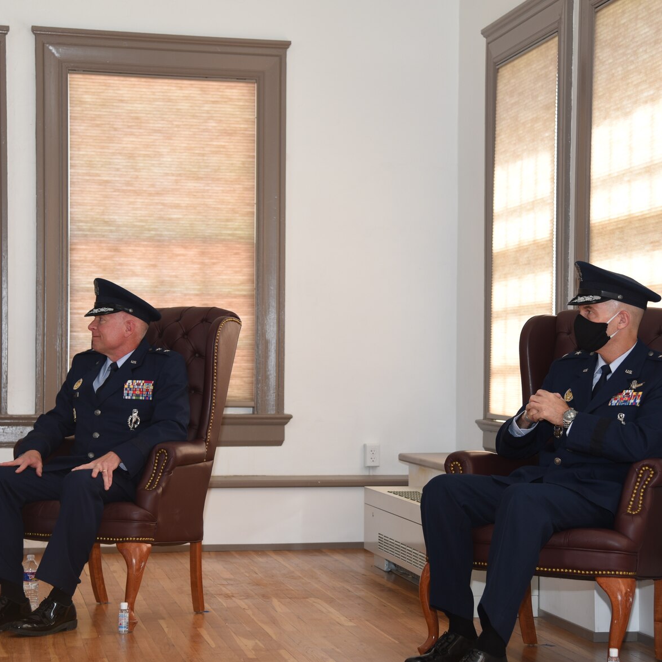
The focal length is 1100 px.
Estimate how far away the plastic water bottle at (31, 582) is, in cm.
433.4
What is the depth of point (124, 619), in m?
3.814
